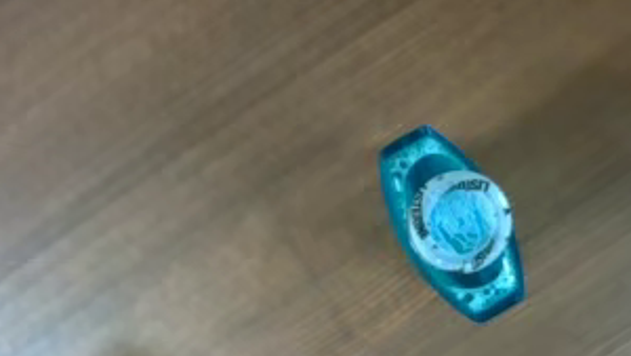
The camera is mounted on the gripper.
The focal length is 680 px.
Are the camera and pixel (x=127, y=274) separated by more than 16 centimetres? (Y/N) Y
What depth does the camera see pixel (x=449, y=13) at? about 38.3 centimetres
Length of the straight line joining pixel (x=28, y=188) and pixel (x=550, y=165)? about 29.2 centimetres
From the camera, how far is pixel (x=550, y=165)? about 36.6 centimetres
How far is pixel (x=163, y=167) from me, looking through this camera? about 40.0 centimetres
How far does pixel (x=24, y=38) lie from the point of view of this shot? about 42.0 centimetres
